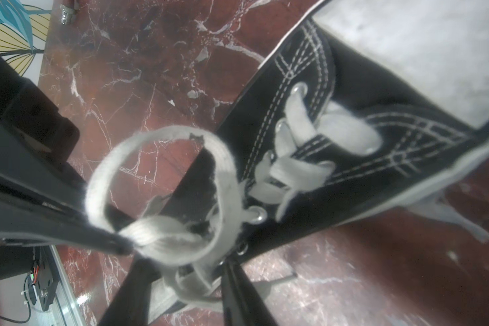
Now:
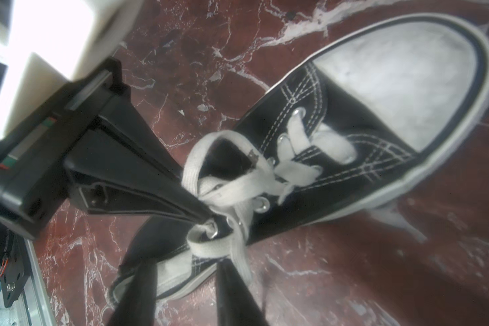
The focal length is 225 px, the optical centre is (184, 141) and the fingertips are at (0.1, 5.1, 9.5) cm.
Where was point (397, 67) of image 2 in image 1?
[434, 6]
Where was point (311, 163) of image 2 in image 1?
[318, 158]
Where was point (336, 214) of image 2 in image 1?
[360, 216]
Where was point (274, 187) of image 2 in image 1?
[271, 193]
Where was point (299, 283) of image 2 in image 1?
[321, 293]
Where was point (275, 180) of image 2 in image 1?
[271, 184]
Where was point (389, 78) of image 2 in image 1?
[424, 24]
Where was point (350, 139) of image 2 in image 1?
[371, 121]
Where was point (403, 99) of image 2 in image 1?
[450, 53]
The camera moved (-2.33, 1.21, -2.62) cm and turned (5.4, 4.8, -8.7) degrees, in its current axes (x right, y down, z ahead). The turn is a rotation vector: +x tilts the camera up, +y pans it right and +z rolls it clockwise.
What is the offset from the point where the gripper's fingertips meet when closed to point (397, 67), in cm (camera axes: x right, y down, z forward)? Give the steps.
In image 1: (434, 6)
Lens distortion: small
Corrected for the turn = (434, 6) rotated by (-5.4, -4.8, 8.7) degrees = (400, 75)
Disparity in y = 75 - 67 = 8 px, too small to triangulate
Depth ≈ 10.9 cm
Right of the camera ≈ 10.4 cm
Down from the camera ≈ -3.4 cm
Offset = (right, down, depth) - fingertips = (10.4, -3.4, 10.9) - (0.1, 5.1, 9.5) = (10.3, -8.5, 1.4) cm
Would closing now pinch that exact spot? no
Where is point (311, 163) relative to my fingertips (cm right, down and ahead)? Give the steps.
In image 1: (318, 158)
Lens distortion: small
Corrected for the turn = (318, 158) rotated by (-5.4, -4.8, 8.7) degrees = (290, 196)
Disparity in y = 196 - 163 = 33 px
Pixels from centre = 196 - 141 = 55 px
Depth = (focal length · move down - pixels from centre · move ahead) / disparity = (225 · 1.21 - 55 · (-2.62)) / 33 = (272.25 - (-144.1)) / 33 = 416.35 / 33 = 12.6 cm
Right of the camera ≈ 7.2 cm
Down from the camera ≈ 1.1 cm
Offset = (right, down, depth) - fingertips = (7.2, 1.1, 12.6) - (0.1, 5.1, 9.5) = (7.1, -4.0, 3.1) cm
Would closing now pinch that exact spot? no
